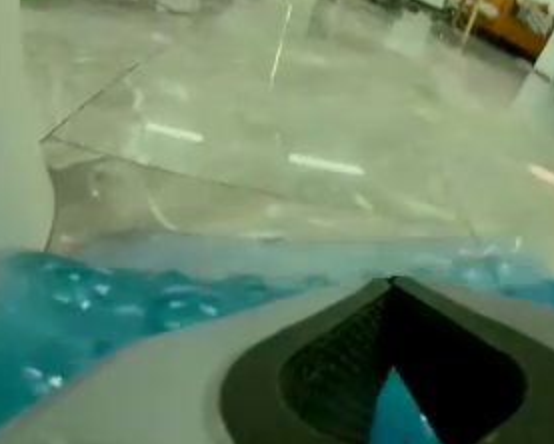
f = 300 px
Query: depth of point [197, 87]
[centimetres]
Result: 35.3 cm from the camera.
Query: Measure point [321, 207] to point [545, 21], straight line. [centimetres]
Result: They're about 327.1 cm apart.
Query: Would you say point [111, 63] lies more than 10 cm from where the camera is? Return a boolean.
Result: True
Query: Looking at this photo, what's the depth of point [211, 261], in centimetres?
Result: Approximately 20.2 cm.
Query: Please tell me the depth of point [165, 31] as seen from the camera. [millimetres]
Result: 453 mm, roughly.
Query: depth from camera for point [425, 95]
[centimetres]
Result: 51.3 cm, roughly.
